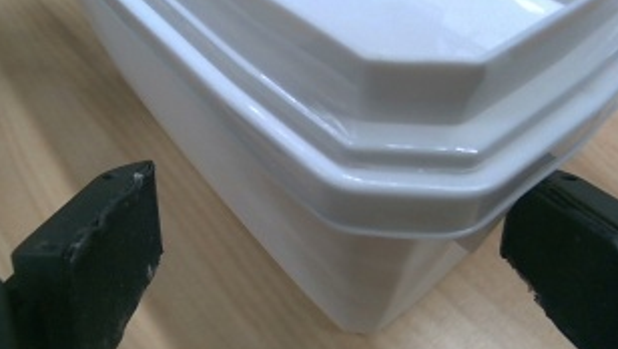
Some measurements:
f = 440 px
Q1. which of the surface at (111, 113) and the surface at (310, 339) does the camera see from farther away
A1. The surface at (111, 113).

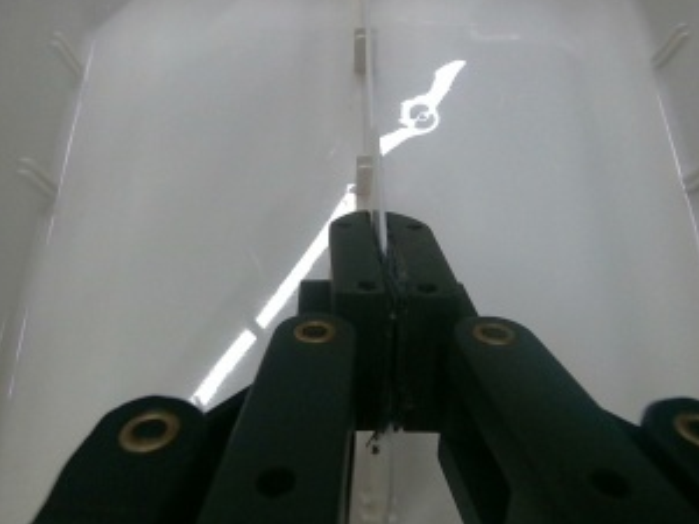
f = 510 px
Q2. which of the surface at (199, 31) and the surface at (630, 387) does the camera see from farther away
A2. The surface at (199, 31).

